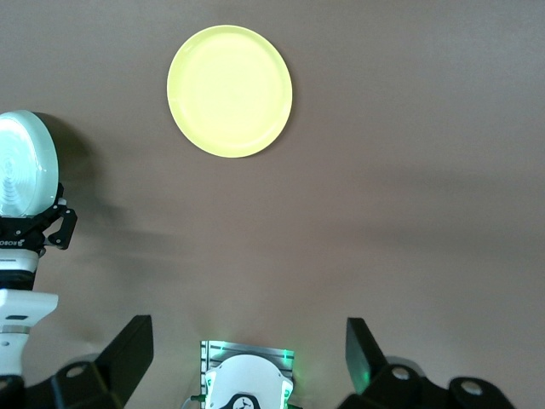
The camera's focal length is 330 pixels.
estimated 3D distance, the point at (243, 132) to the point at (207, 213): 156 millimeters
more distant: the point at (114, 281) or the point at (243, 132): The point at (114, 281)
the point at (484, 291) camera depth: 585 millimeters
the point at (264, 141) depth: 510 millimeters
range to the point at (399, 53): 462 millimeters
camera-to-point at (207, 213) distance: 571 millimeters
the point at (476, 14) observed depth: 439 millimeters
